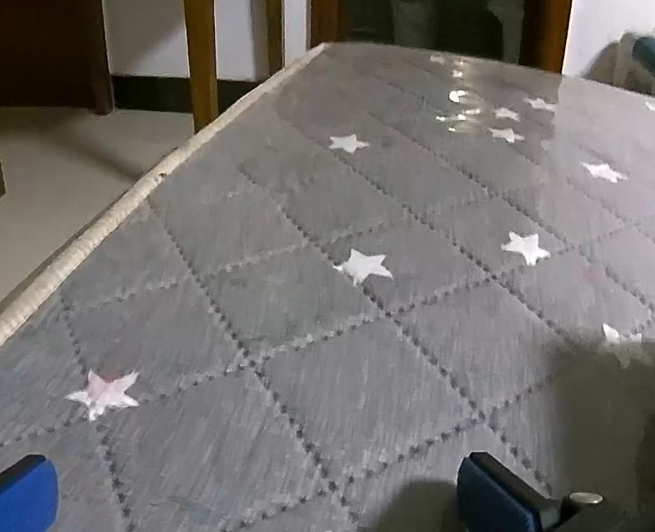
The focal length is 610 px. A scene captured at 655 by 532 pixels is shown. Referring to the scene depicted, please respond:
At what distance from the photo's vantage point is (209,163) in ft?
1.033

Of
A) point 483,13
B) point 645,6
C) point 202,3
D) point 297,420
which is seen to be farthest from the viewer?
point 483,13

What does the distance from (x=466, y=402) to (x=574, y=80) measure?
1.447 feet

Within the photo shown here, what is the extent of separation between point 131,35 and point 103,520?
89.30 inches

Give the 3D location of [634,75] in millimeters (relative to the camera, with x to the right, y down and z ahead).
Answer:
(904, -564, 1566)

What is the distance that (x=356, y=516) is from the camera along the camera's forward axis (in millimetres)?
145

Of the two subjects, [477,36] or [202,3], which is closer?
[202,3]

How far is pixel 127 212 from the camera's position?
27.1 cm

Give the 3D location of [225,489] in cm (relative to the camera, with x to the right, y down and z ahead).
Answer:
(-2.6, 5.8, 14.9)

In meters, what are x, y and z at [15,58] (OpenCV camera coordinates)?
(-1.282, -0.905, 2.227)

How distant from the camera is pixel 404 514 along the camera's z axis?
14.6 centimetres

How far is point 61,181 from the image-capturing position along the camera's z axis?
1728mm

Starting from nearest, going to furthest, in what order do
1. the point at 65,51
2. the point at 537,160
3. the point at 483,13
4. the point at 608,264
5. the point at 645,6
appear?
the point at 608,264 → the point at 537,160 → the point at 645,6 → the point at 65,51 → the point at 483,13

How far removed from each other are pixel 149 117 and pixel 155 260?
2106mm

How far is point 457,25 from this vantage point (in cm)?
315.7

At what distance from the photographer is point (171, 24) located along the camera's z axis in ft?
6.717

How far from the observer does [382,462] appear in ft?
0.528

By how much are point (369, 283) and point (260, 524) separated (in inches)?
4.30

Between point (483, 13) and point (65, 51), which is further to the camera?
point (483, 13)

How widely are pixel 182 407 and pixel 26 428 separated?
4.8 centimetres

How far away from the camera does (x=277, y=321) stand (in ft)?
0.685

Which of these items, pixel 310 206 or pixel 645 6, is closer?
pixel 310 206

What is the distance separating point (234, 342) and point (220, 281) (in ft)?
0.116
